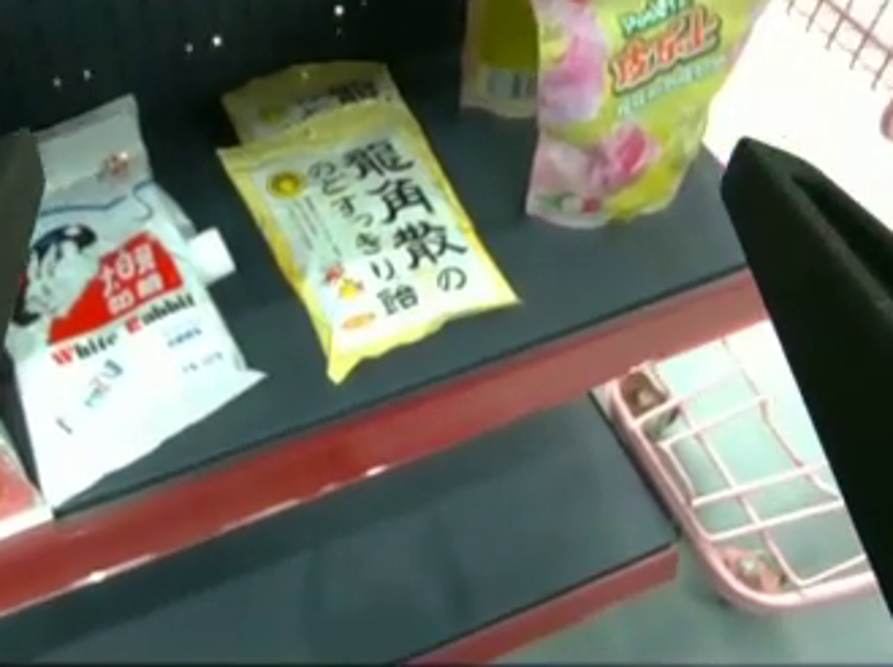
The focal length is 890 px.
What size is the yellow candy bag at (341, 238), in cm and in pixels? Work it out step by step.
Actual size ≈ 12.8 cm
Endpoints: (282, 268), (450, 185)
Size in pixels = √((450 − 282)² + (268 − 185)²) = 187 px
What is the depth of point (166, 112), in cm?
67.2
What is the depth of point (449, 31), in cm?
72.2
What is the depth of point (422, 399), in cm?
53.1
